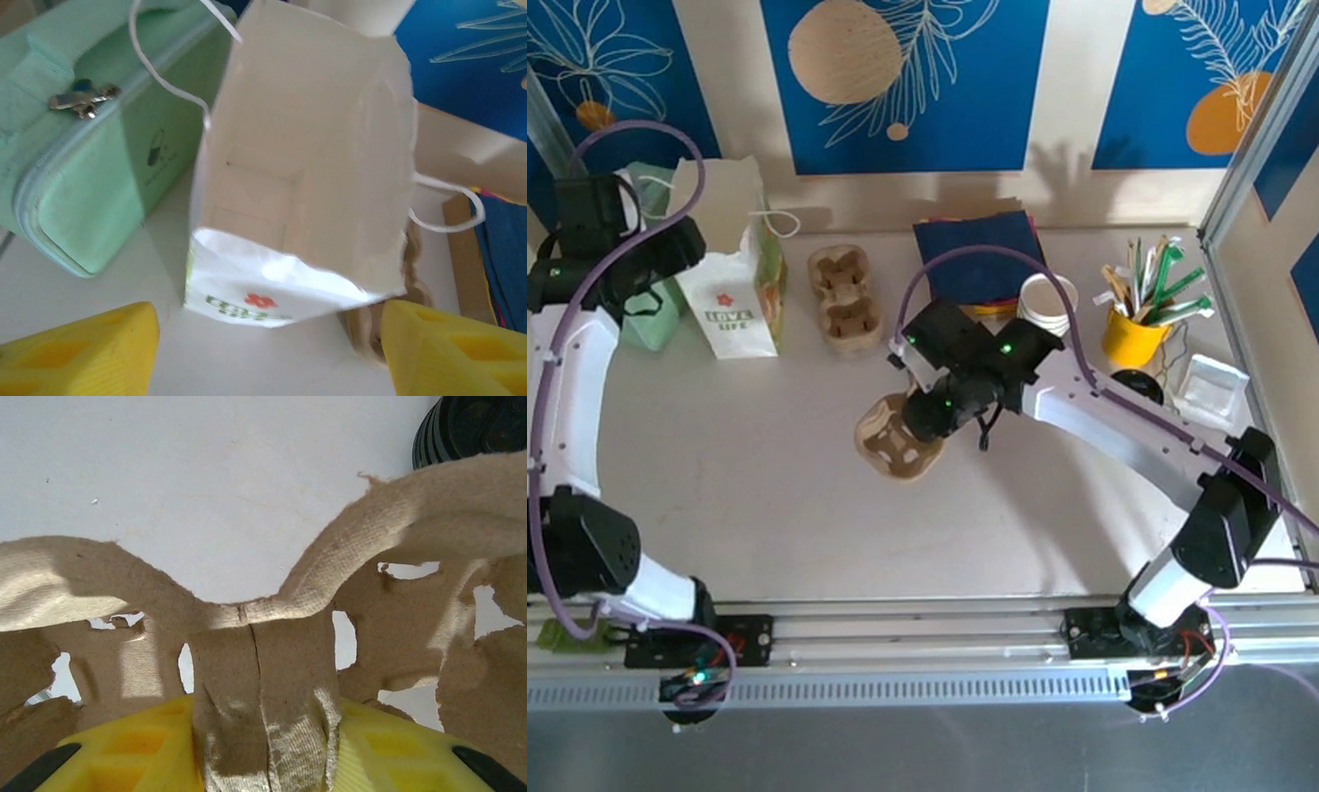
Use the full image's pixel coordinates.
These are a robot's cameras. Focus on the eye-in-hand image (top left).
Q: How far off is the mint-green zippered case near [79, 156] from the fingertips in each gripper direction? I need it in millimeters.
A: Left: 118 millimeters / up: 8 millimeters / forward: 122 millimeters.
